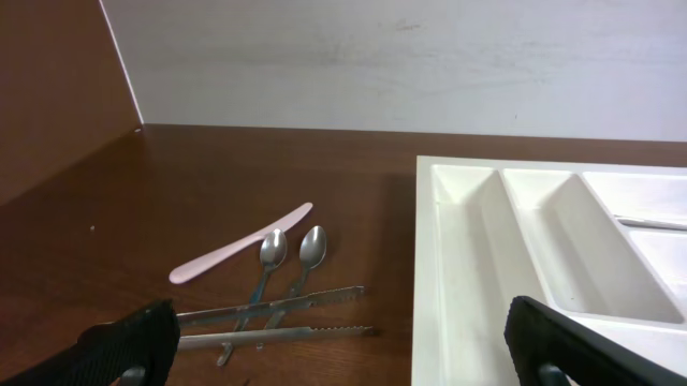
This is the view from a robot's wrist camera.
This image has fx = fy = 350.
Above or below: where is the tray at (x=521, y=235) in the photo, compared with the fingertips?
In the photo, the tray at (x=521, y=235) is above the fingertips.
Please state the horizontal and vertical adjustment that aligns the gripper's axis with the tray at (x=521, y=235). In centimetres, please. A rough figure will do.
It's 15 cm right and 9 cm down.
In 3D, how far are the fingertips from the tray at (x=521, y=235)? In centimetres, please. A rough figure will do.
I estimate 26 cm.
